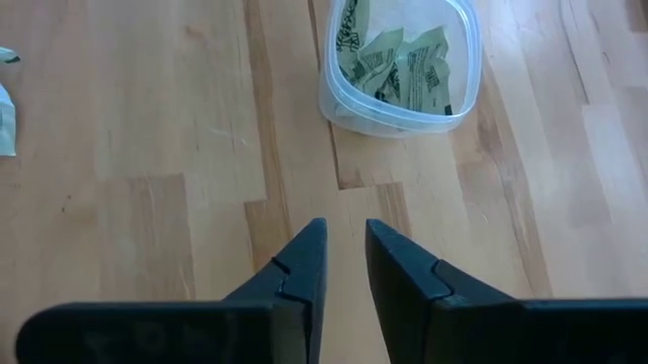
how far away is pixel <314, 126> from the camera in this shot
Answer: Roughly 207 millimeters
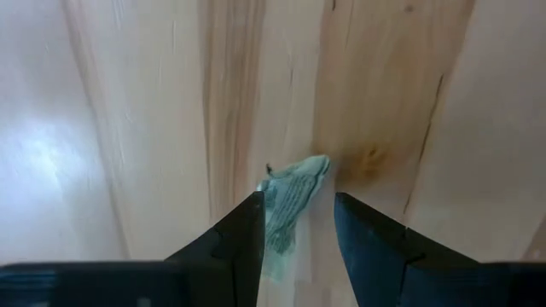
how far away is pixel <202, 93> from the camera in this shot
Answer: Roughly 108 millimeters
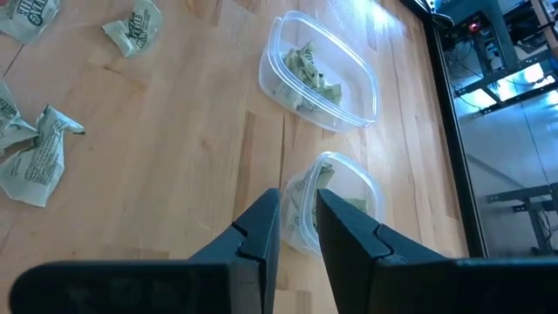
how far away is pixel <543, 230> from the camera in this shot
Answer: Roughly 2550 millimeters
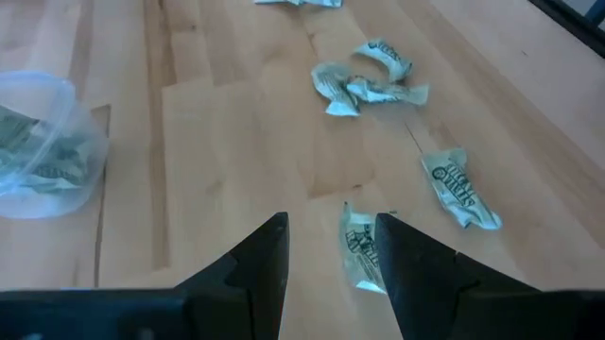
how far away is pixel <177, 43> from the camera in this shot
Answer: Roughly 283 millimeters
